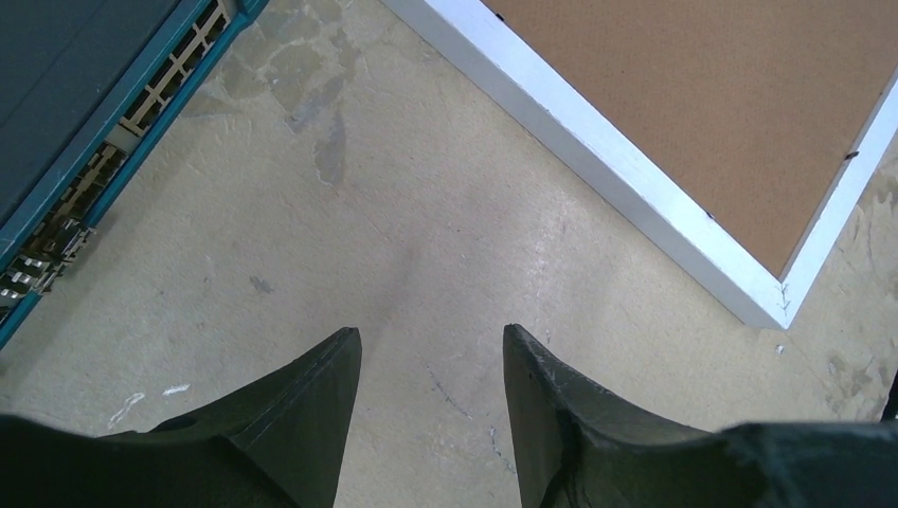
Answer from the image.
how far in front of the tool tip is the brown backing board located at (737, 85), along the approach
Answer in a sentence.
The fingertips would draw level with the brown backing board after a forward move of 6.3 inches.

What lateral correction lines the TCP up with the brown backing board? Answer in a sentence.
Laterally, the brown backing board lies away from the gripper tips by 6.5 inches right.

